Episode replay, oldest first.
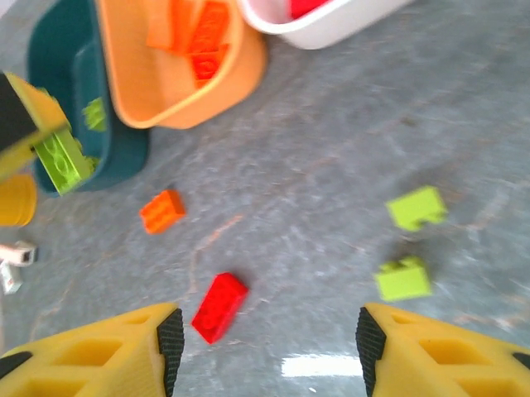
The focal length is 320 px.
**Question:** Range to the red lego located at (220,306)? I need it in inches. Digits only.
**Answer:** 12.3

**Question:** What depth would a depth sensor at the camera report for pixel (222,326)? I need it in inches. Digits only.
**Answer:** 12.4

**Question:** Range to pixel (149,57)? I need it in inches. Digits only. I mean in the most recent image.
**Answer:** 15.2

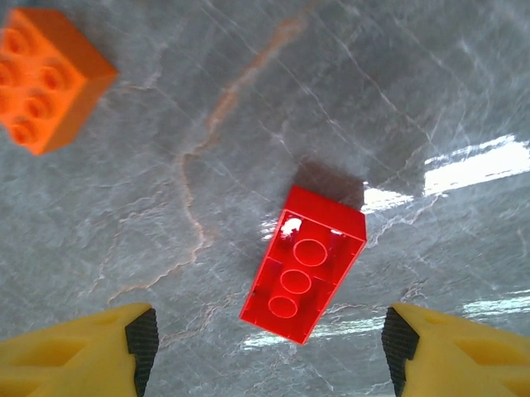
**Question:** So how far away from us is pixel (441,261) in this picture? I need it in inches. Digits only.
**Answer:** 5.3

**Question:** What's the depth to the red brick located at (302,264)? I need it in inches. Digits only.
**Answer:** 5.0

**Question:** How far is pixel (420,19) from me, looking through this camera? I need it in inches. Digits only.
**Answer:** 3.9

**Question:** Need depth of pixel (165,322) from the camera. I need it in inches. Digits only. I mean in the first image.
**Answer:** 3.1

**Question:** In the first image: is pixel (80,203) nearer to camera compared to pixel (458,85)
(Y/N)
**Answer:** N

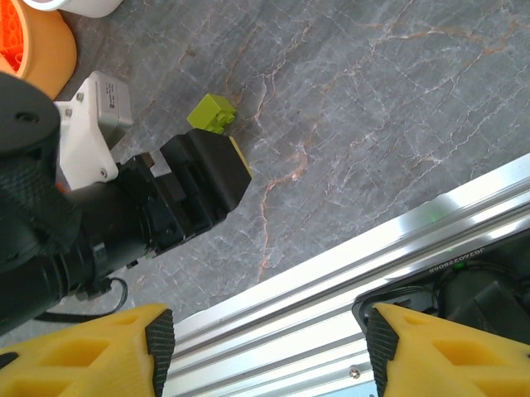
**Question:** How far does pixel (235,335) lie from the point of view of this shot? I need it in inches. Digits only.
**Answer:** 14.1

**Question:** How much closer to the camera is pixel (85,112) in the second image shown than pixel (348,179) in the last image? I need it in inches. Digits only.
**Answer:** 5.7

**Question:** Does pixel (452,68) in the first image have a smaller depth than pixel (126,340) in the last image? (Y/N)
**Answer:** N

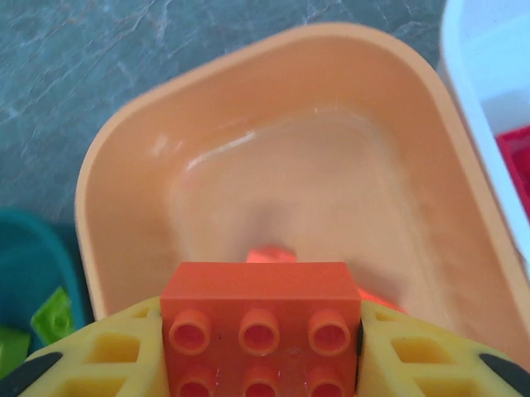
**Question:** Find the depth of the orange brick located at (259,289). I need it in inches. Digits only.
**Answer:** 2.8

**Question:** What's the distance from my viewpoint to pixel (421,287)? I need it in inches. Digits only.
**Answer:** 6.5

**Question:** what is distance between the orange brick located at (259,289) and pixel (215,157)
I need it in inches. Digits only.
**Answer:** 5.2

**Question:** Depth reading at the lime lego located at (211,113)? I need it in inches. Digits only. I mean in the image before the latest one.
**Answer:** 11.1

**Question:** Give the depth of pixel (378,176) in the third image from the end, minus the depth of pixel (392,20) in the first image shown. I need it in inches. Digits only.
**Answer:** -5.3

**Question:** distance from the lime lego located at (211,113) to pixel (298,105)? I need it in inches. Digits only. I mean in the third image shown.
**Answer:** 3.0

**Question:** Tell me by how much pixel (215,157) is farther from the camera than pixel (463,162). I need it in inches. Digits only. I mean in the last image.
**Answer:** 3.3

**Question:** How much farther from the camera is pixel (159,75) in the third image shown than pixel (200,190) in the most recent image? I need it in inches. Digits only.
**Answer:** 5.2

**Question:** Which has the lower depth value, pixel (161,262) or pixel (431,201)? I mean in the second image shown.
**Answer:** pixel (431,201)

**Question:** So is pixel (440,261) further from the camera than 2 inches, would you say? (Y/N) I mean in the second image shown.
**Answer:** Y

